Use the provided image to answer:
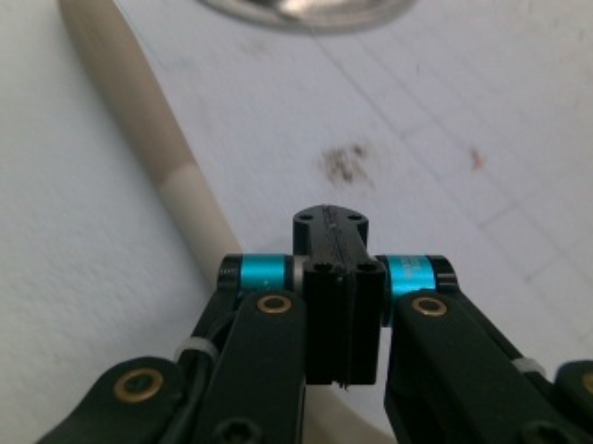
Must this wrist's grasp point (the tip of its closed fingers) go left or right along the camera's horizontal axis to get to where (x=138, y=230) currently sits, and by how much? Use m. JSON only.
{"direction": "left", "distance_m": 0.060}

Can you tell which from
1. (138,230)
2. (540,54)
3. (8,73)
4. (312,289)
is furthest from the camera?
(540,54)

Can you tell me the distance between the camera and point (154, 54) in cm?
17.2

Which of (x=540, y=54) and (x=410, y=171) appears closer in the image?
(x=410, y=171)

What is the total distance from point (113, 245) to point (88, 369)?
39 mm

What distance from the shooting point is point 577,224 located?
0.157 m

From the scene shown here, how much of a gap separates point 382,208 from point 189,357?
0.103 metres

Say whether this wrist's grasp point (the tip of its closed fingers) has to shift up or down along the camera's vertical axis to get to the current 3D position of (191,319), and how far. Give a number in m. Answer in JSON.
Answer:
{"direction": "down", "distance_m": 0.022}

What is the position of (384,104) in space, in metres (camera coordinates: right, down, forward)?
(0.038, -0.051, 0.175)

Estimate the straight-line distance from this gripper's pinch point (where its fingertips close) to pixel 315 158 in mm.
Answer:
53

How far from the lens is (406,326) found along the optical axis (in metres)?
0.067

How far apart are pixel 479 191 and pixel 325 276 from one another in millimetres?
108

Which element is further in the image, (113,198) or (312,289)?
(113,198)

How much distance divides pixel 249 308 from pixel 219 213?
7.3 cm

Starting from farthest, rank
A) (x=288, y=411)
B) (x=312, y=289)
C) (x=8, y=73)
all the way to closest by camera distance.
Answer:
(x=8, y=73), (x=312, y=289), (x=288, y=411)

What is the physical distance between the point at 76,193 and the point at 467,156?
15.0cm

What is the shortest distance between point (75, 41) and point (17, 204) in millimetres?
80

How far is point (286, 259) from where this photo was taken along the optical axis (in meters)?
0.083

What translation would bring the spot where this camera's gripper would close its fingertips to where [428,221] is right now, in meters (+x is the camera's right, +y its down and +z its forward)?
(0.042, -0.008, 0.035)

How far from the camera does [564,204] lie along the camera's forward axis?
0.526 feet

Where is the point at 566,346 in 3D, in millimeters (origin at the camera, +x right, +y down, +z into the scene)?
(88, 41, 132)

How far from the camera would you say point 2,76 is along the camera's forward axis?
0.514 feet

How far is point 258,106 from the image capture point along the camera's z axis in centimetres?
16.5

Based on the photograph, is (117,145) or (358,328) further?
(117,145)

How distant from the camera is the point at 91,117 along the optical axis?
0.500 ft

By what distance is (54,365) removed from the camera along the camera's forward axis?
0.111 meters

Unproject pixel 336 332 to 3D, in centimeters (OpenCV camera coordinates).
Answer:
(0.8, 2.1, 7.7)
